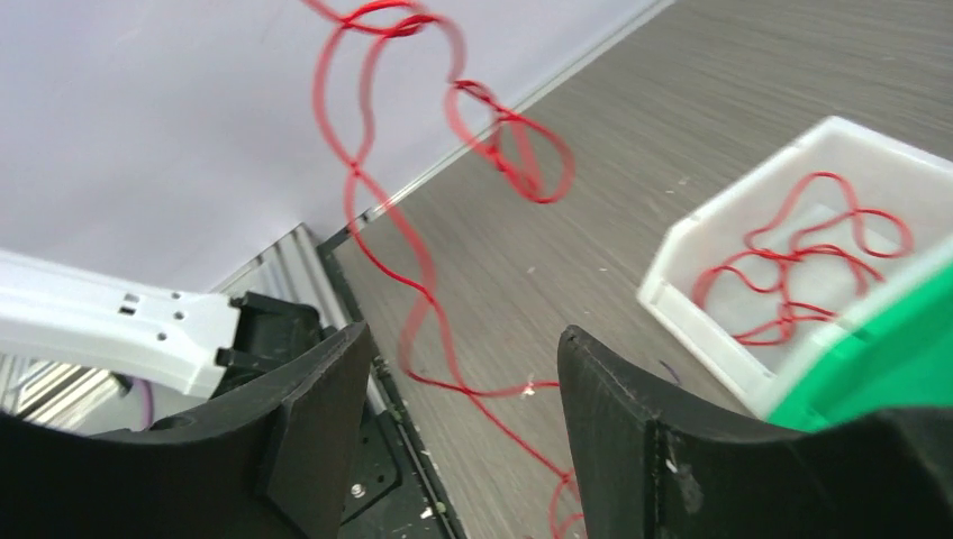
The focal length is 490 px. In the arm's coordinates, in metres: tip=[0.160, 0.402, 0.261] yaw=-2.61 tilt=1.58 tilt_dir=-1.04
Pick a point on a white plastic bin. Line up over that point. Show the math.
White plastic bin: pixel (898, 176)
Going straight down, the gripper lands at: (609, 523)
Error right in the image ≈ 0.232 m
Error up in the image ≈ 0.169 m
Image right, in the arm's axes = (cos(yaw), sin(yaw)) = (cos(-2.61), sin(-2.61)) = (-0.862, -0.507)
Image up, in the arm's axes = (-sin(yaw), cos(yaw)) = (0.507, -0.862)
Move = error right × image right + error up × image up = 0.232 × (-0.862, -0.507) + 0.169 × (0.507, -0.862) = (-0.114, -0.263) m
New position = tip + move = (0.160, 0.402) + (-0.114, -0.263) = (0.046, 0.139) m
Distance to move = √((-0.114)² + (-0.263)²) = 0.287 m
Lined up to begin with (within 0.02 m)? 0.287 ≥ 0.02, so no
